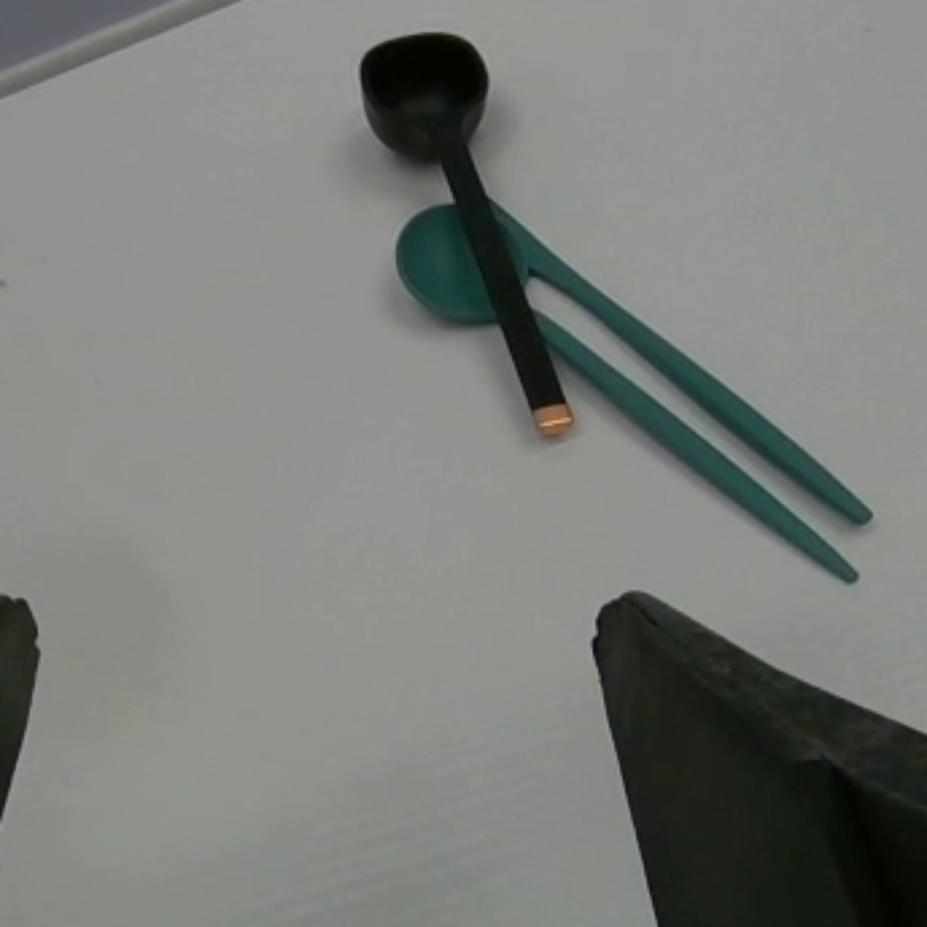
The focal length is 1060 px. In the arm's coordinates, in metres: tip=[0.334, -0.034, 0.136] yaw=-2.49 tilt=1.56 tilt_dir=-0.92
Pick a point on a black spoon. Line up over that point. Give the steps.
Black spoon: at (432, 101)
Going straight down, the gripper lands at: (480, 883)
Offset right in the picture ≈ 0.011 m, after correcting for the viewing angle (in raw pixels, the point is left of the landing spot)
Offset up in the picture ≈ 0.273 m
Picture right, in the arm's axes = (cos(yaw), sin(yaw)) = (cos(-2.49), sin(-2.49)) = (-0.795, -0.606)
Picture up, in the arm's axes = (-sin(yaw), cos(yaw)) = (0.606, -0.795)
Move = offset right × picture right + offset up × picture up = 0.011 × (-0.795, -0.606) + 0.273 × (0.606, -0.795) = (0.157, -0.224) m
Goal = tip + move = (0.334, -0.034) + (0.157, -0.224) = (0.491, -0.258) m
Distance to move = √(0.157² + (-0.224)²) = 0.274 m
Lined up already (within 0.02 m)? 0.274 ≥ 0.02, so no
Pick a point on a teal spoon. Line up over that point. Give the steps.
Teal spoon: at (459, 268)
Going straight down, the gripper lands at: (480, 883)
Offset right in the picture ≈ 0.012 m
Offset up in the picture ≈ 0.189 m
Picture right, in the arm's axes = (cos(yaw), sin(yaw)) = (cos(-2.49), sin(-2.49)) = (-0.795, -0.606)
Picture up, in the arm's axes = (-sin(yaw), cos(yaw)) = (0.606, -0.795)
Move = offset right × picture right + offset up × picture up = 0.012 × (-0.795, -0.606) + 0.189 × (0.606, -0.795) = (0.105, -0.158) m
Goal = tip + move = (0.334, -0.034) + (0.105, -0.158) = (0.439, -0.192) m
Distance to move = √(0.105² + (-0.158)²) = 0.190 m
Lined up already (within 0.02 m)? 0.190 ≥ 0.02, so no
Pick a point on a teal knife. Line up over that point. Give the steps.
Teal knife: at (710, 451)
Going straight down, the gripper lands at: (480, 883)
Offset right in the picture ≈ 0.073 m
Offset up in the picture ≈ 0.106 m
Picture right, in the arm's axes = (cos(yaw), sin(yaw)) = (cos(-2.49), sin(-2.49)) = (-0.795, -0.606)
Picture up, in the arm's axes = (-sin(yaw), cos(yaw)) = (0.606, -0.795)
Move = offset right × picture right + offset up × picture up = 0.073 × (-0.795, -0.606) + 0.106 × (0.606, -0.795) = (0.006, -0.129) m
Goal = tip + move = (0.334, -0.034) + (0.006, -0.129) = (0.340, -0.163) m
Distance to move = √(0.006² + (-0.129)²) = 0.129 m
Lined up already (within 0.02 m)? 0.129 ≥ 0.02, so no
